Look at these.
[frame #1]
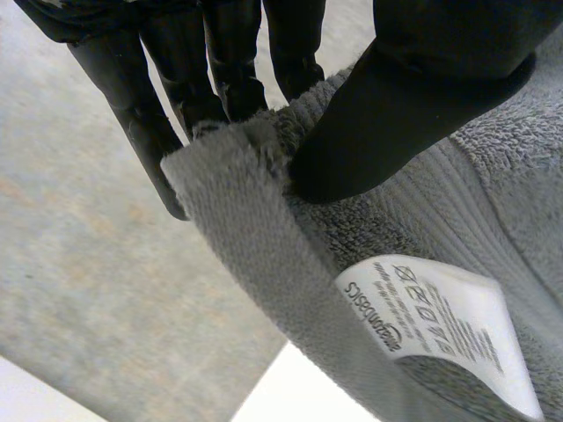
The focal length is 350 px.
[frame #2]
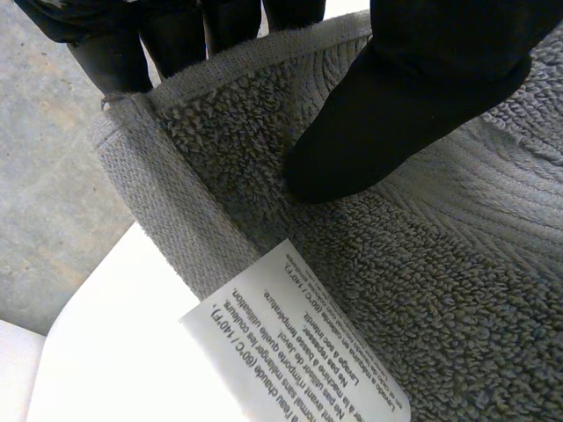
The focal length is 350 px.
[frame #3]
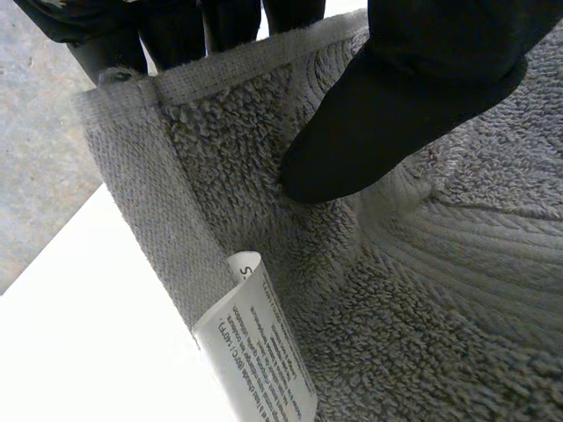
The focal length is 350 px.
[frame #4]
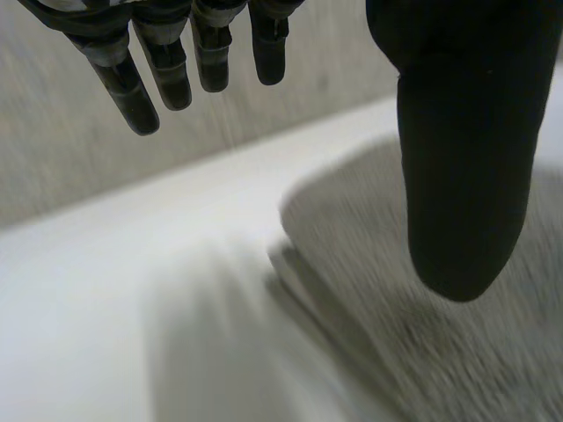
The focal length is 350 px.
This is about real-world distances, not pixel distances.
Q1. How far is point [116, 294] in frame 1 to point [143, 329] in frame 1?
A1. around 8.3 cm

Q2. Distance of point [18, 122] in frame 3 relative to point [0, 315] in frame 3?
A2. around 23.6 cm

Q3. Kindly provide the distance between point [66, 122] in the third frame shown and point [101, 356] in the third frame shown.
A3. around 33.7 cm

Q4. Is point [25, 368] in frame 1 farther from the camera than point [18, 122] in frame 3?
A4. yes

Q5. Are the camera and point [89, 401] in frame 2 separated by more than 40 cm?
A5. no

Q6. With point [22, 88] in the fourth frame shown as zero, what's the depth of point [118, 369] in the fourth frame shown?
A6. around -26.1 cm

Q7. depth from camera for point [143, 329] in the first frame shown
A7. around 65.0 cm

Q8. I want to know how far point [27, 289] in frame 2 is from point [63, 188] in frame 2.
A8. around 14.4 cm

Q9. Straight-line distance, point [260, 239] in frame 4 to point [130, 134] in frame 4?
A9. around 36.3 cm

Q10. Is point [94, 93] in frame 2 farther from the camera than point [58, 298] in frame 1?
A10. no

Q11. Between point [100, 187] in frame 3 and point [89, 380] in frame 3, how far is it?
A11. around 31.5 cm

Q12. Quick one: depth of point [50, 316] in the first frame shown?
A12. around 60.0 cm

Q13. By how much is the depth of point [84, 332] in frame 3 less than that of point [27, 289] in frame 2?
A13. 18.6 cm

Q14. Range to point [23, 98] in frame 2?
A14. around 39.6 cm

